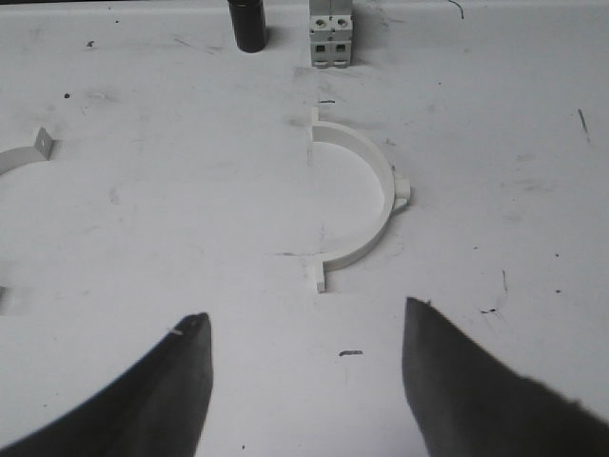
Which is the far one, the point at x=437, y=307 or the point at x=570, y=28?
point at x=570, y=28
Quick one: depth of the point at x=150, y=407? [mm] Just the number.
75
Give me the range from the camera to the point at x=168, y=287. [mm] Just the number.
338
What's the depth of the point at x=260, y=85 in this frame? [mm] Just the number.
421
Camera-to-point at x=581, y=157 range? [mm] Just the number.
370
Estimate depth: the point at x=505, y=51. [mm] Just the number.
424
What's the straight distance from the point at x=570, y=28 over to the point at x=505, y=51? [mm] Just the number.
70
